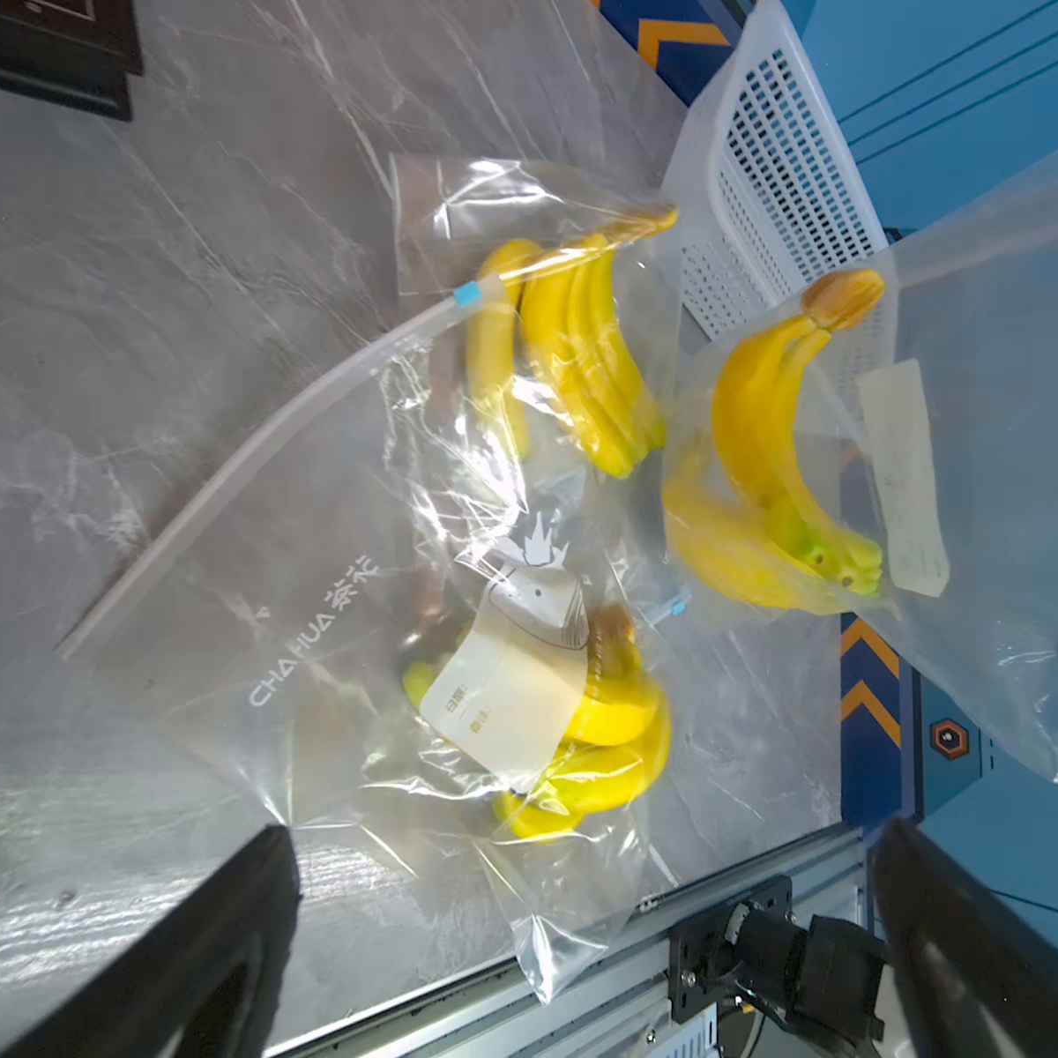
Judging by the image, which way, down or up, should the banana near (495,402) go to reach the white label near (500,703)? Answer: down
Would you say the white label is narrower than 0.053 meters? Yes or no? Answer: no
